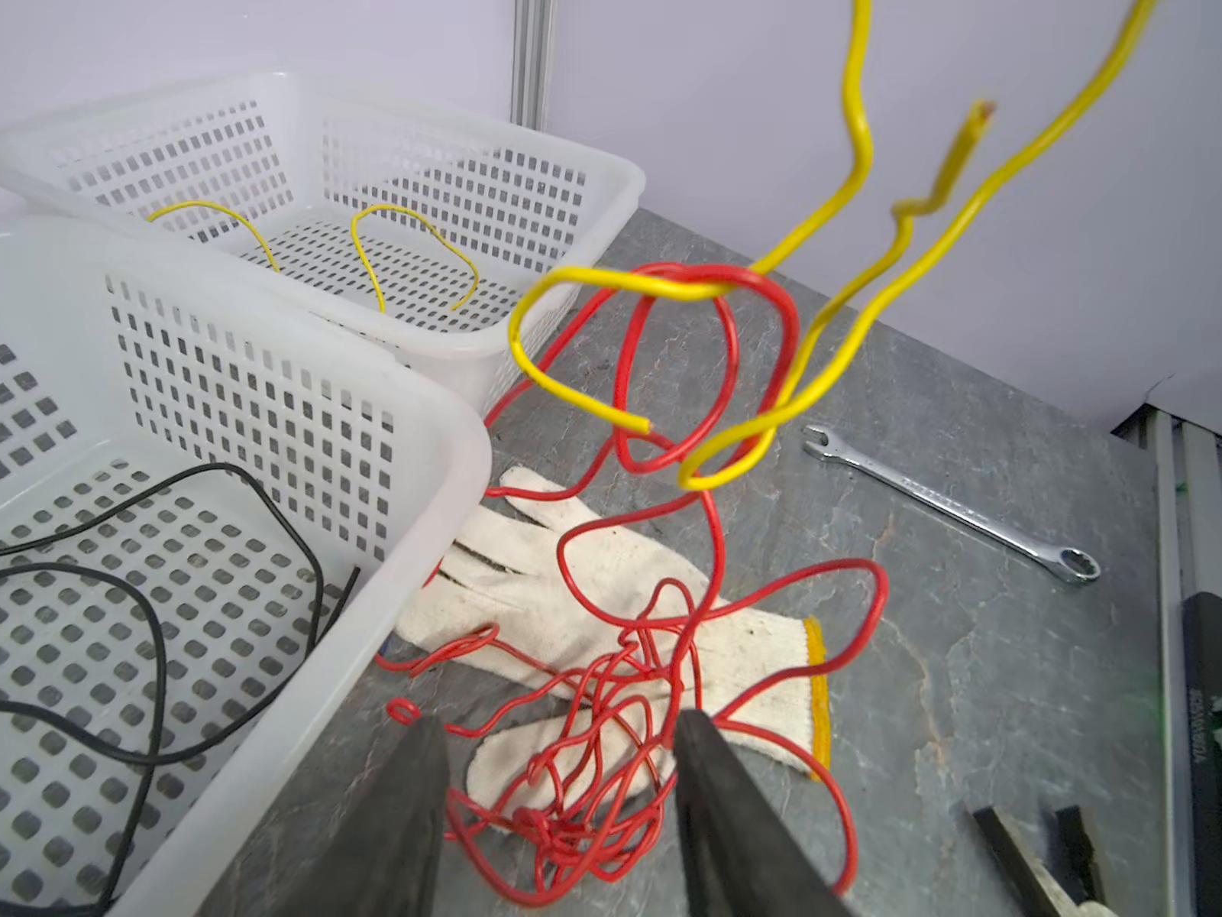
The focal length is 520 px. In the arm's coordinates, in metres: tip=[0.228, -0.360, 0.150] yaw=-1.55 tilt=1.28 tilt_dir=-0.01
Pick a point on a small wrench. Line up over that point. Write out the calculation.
Small wrench: at (1073, 565)
Going straight down, the gripper lands at: (509, 887)
Error right in the picture ≈ 0.338 m
Error up in the picture ≈ 0.145 m
Picture right, in the arm's axes = (cos(yaw), sin(yaw)) = (cos(-1.55), sin(-1.55)) = (0.021, -1.000)
Picture up, in the arm's axes = (-sin(yaw), cos(yaw)) = (1.000, 0.021)
Move = error right * picture right + error up * picture up = 0.338 * (0.021, -1.000) + 0.145 * (1.000, 0.021) = (0.152, -0.335) m
Goal = tip + move = (0.228, -0.360) + (0.152, -0.335) = (0.380, -0.695) m
Length of the move = sqrt(0.152^2 + (-0.335)^2) = 0.368 m
Already lined up (within 0.02 m)? 0.368 >= 0.02, so no
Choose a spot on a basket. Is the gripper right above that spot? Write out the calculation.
Basket: at (34, 364)
Going straight down, the gripper lands at: (509, 887)
Error right in the picture ≈ -0.240 m
Error up in the picture ≈ 0.177 m
Picture right, in the arm's axes = (cos(yaw), sin(yaw)) = (cos(-1.55), sin(-1.55)) = (0.021, -1.000)
Picture up, in the arm's axes = (-sin(yaw), cos(yaw)) = (1.000, 0.021)
Move = error right * picture right + error up * picture up = -0.240 * (0.021, -1.000) + 0.177 * (1.000, 0.021) = (0.172, 0.244) m
Goal = tip + move = (0.228, -0.360) + (0.172, 0.244) = (0.400, -0.116) m
Length of the move = sqrt(0.172^2 + 0.244^2) = 0.299 m
Lined up (within 0.02 m)? 0.299 >= 0.02, so no
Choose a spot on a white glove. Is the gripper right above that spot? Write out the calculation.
White glove: at (498, 581)
Going straight down, the gripper lands at: (509, 887)
Error right in the picture ≈ -0.011 m
Error up in the picture ≈ 0.107 m
Picture right, in the arm's axes = (cos(yaw), sin(yaw)) = (cos(-1.55), sin(-1.55)) = (0.021, -1.000)
Picture up, in the arm's axes = (-sin(yaw), cos(yaw)) = (1.000, 0.021)
Move = error right * picture right + error up * picture up = -0.011 * (0.021, -1.000) + 0.107 * (1.000, 0.021) = (0.107, 0.013) m
Goal = tip + move = (0.228, -0.360) + (0.107, 0.013) = (0.335, -0.347) m
Length of the move = sqrt(0.107^2 + 0.013^2) = 0.108 m
Lined up (within 0.02 m)? 0.108 >= 0.02, so no
